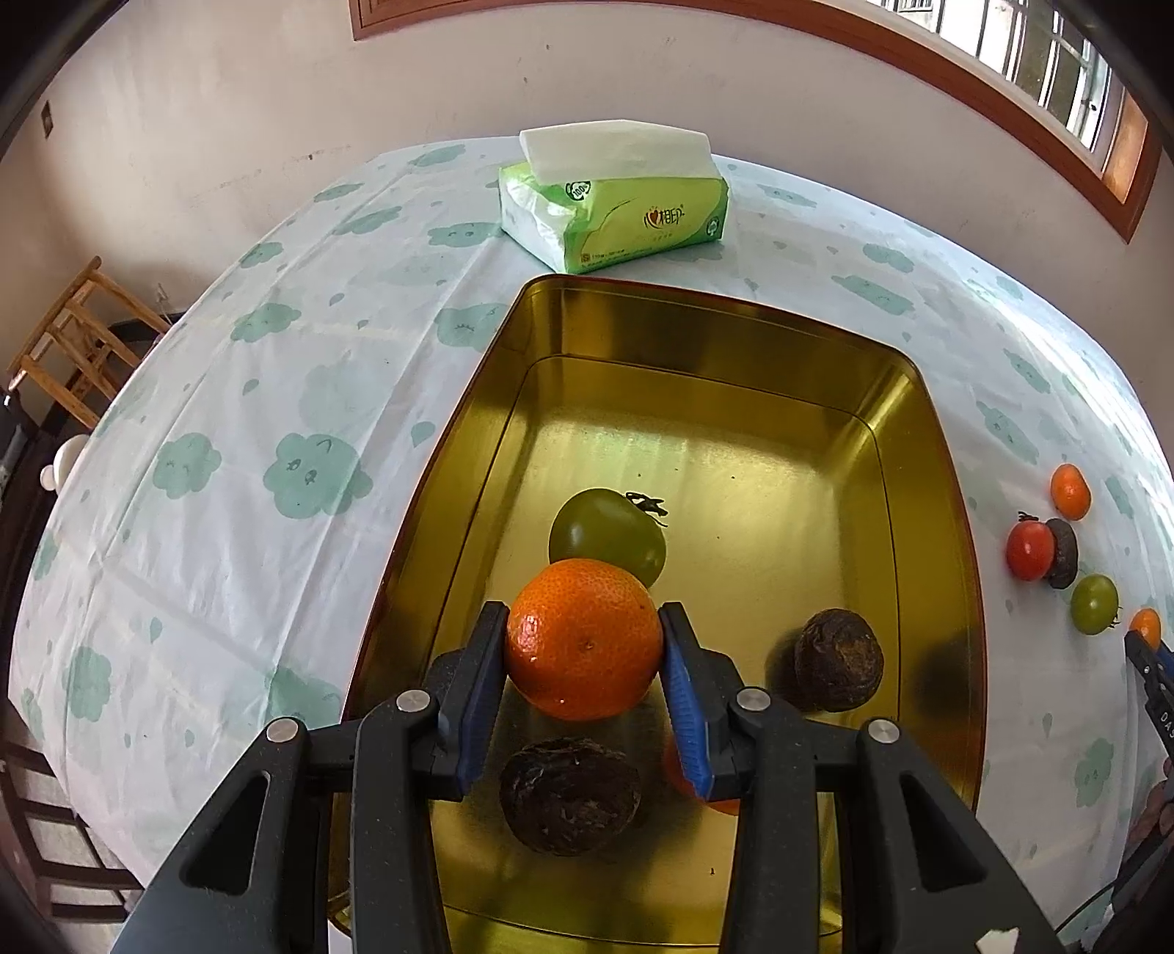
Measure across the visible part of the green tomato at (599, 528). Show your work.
Physical size ~ 3.6 cm
Edges: (555, 516), (666, 547)
Size in pixels = sqrt((666 - 555)**2 + (547 - 516)**2) = 115 px
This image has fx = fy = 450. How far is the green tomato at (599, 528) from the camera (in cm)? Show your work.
Depth = focal length * physical size / size in pixels = 450 * 3.6 / 115 = 14.1 cm
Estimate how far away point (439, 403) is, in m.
0.20
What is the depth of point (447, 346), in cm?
22.1
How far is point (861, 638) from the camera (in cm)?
12.4
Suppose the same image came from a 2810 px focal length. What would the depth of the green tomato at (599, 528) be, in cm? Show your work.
Depth = focal length * physical size / size in pixels = 2810 * 3.6 / 115 = 88.0 cm
